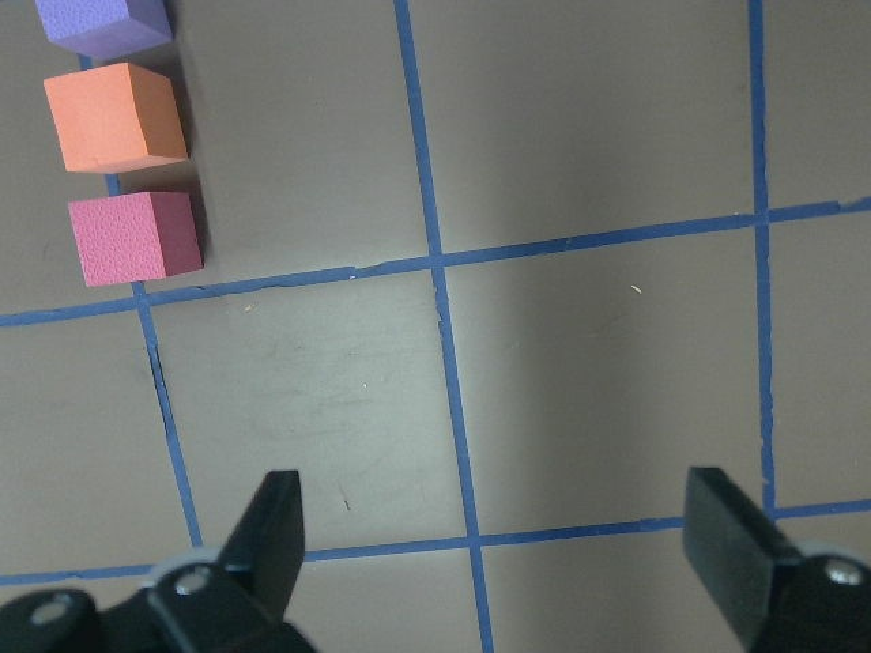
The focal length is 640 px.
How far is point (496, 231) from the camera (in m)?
0.48
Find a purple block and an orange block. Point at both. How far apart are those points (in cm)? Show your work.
Purple block: at (95, 27), depth ≈ 40.7 cm
Orange block: at (116, 114), depth ≈ 42.1 cm
Gap in the image plane ≈ 5.2 cm
Depth gap = 42.1 − 40.7 = 1.4 cm
Straight-line distance = √(gap in the image plane² + depth gap²) = √(5.2² + 1.4²) = 5.4 cm
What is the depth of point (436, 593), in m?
0.55
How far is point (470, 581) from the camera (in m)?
0.54
